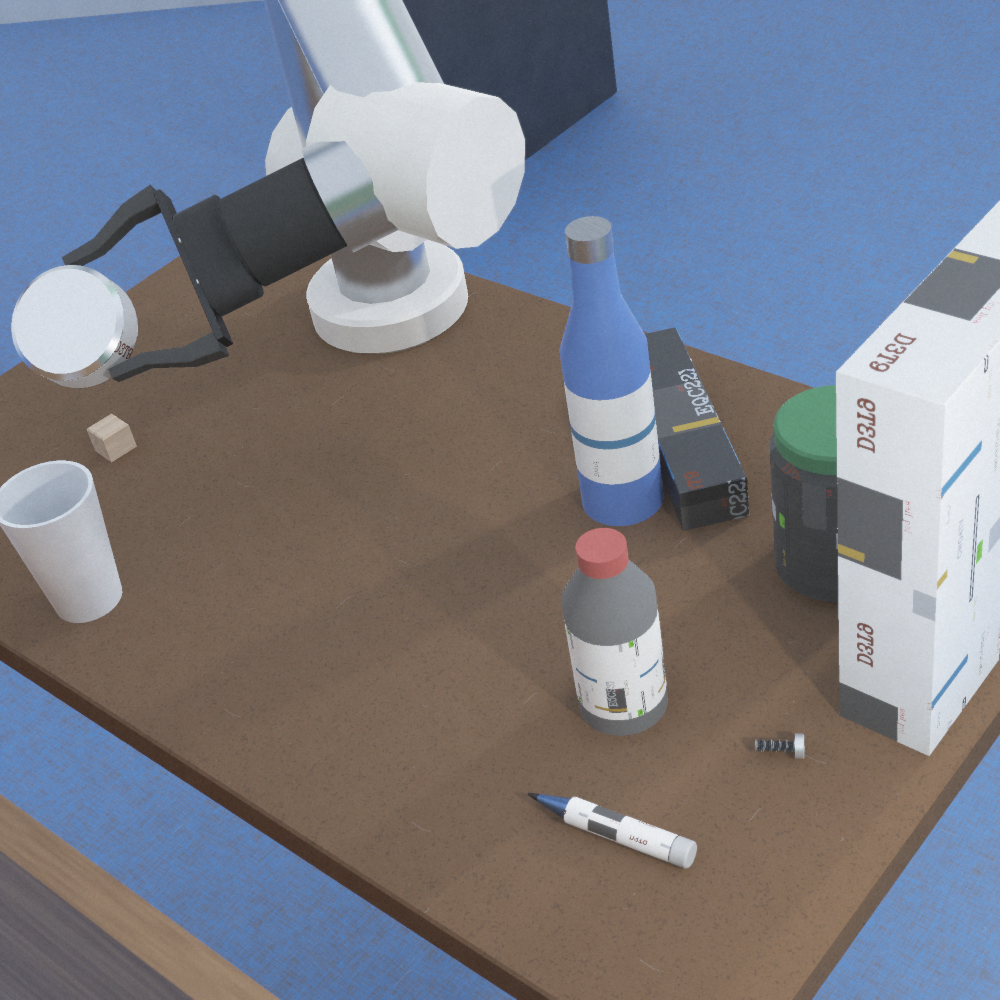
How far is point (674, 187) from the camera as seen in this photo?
2.879 m

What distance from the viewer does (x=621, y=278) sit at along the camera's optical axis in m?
2.678

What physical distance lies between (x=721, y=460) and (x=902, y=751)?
0.859 ft

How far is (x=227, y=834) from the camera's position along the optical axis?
6.211 ft

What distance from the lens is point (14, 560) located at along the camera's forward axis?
1.210 meters

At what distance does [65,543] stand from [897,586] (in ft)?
1.849

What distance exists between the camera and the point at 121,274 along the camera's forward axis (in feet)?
9.634

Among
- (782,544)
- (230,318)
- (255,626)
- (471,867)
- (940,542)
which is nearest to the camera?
(940,542)

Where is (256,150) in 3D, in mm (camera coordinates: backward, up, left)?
(-3236, 719, 501)

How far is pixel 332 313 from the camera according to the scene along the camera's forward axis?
52.83 inches

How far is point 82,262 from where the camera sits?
114.8cm

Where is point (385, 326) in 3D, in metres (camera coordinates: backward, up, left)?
(-1.324, 0.146, 0.096)

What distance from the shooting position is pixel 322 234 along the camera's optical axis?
1.102 m

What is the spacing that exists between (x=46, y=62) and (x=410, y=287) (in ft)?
8.975

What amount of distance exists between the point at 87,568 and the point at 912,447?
0.595 m

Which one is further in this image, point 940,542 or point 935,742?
point 935,742

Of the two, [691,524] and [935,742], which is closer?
[935,742]
